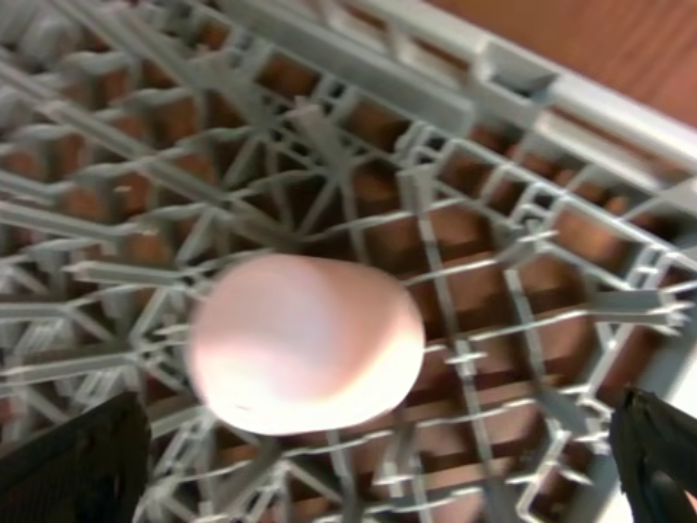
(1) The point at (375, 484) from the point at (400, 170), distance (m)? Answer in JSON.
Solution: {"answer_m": 0.173}
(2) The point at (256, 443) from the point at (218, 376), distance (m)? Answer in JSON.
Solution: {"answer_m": 0.123}
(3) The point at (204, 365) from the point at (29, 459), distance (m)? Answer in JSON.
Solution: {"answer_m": 0.091}
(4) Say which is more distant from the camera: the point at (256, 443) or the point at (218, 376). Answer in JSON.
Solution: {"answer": "point at (256, 443)"}
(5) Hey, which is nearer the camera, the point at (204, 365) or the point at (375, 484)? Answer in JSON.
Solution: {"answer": "point at (204, 365)"}
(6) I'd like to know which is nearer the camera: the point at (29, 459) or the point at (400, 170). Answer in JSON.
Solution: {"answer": "point at (29, 459)"}
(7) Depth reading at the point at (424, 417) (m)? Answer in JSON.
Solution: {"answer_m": 0.257}
